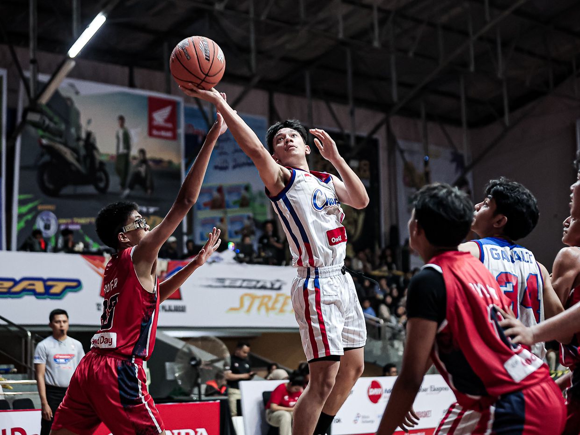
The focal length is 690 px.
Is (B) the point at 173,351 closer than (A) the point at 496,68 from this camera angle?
Yes

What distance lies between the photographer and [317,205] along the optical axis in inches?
187

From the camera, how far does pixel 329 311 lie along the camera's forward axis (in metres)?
4.56

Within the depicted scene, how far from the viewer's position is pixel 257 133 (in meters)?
21.9

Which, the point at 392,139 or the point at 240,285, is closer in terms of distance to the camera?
the point at 240,285

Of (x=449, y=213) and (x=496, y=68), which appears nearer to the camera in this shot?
(x=449, y=213)

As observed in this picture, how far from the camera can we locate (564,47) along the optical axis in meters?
23.8

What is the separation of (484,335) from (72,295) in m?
11.6

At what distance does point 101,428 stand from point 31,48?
12.4 metres

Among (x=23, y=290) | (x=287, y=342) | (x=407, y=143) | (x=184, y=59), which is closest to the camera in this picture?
(x=184, y=59)

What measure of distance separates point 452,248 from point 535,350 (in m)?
1.49

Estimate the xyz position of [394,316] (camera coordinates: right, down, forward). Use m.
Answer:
(2.72, 2.57, 17.87)

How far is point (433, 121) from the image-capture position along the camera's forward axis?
2687 centimetres

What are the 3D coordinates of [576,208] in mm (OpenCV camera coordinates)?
(1328, -41, 3189)

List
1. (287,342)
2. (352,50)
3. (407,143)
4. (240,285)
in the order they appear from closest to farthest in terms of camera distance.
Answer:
1. (240,285)
2. (287,342)
3. (352,50)
4. (407,143)

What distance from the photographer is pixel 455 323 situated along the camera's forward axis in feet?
8.37

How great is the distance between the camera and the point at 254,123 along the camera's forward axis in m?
22.0

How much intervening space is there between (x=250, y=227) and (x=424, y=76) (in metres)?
8.89

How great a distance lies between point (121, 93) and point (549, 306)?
54.0 feet

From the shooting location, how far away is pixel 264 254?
16.7 metres

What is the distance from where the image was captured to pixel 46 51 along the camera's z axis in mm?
18968

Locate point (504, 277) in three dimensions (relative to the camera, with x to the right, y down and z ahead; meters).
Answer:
(1.12, 0.31, 3.60)

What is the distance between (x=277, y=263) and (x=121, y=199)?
4717 millimetres
